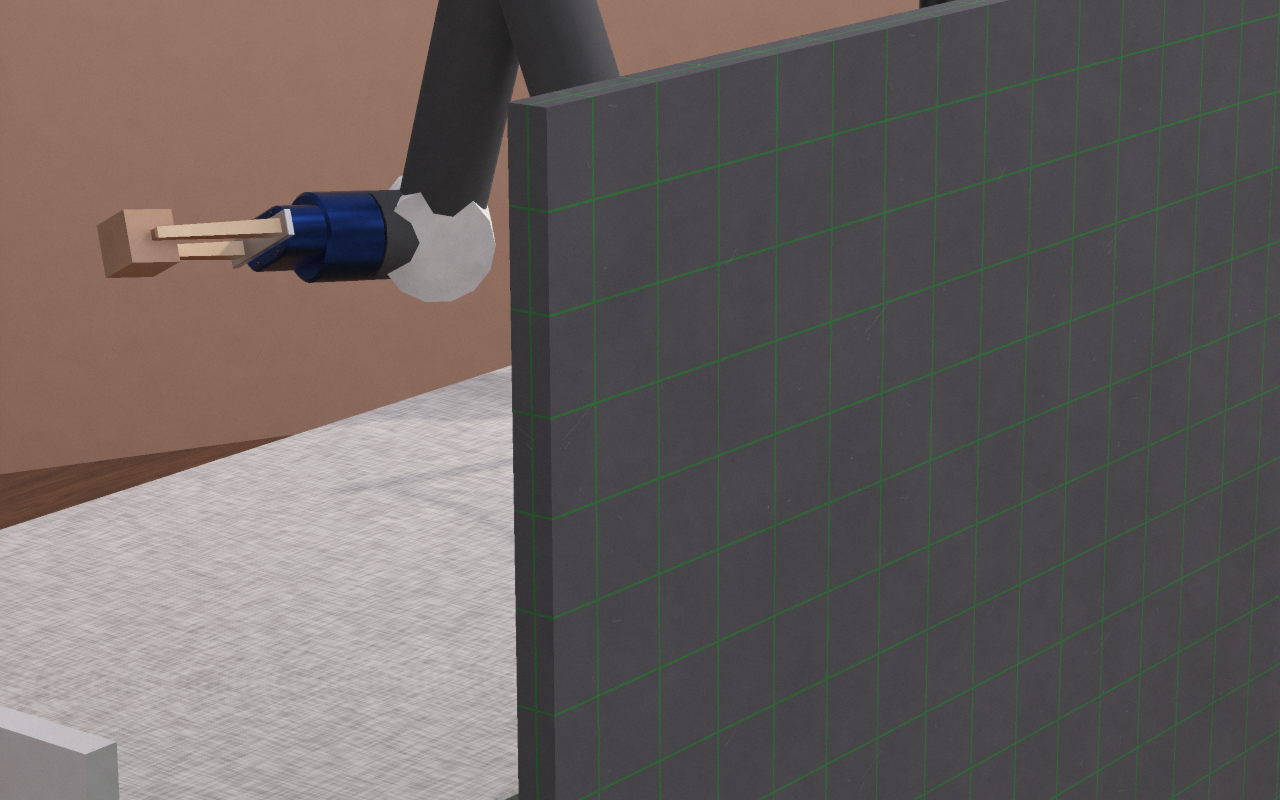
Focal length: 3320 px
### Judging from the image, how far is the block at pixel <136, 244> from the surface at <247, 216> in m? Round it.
Approx. 2.8 metres.

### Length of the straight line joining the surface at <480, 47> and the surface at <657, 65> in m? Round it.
Approx. 3.1 metres.

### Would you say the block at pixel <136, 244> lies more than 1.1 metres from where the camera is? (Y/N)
Y.

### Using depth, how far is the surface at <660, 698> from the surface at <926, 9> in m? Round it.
Approx. 0.3 metres.

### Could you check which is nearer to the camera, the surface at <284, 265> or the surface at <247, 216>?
The surface at <284, 265>.

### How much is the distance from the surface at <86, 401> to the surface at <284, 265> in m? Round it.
Approx. 2.7 metres.

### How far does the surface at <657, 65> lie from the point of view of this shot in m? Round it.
Approx. 5.7 metres.

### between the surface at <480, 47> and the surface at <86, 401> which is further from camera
The surface at <86, 401>.

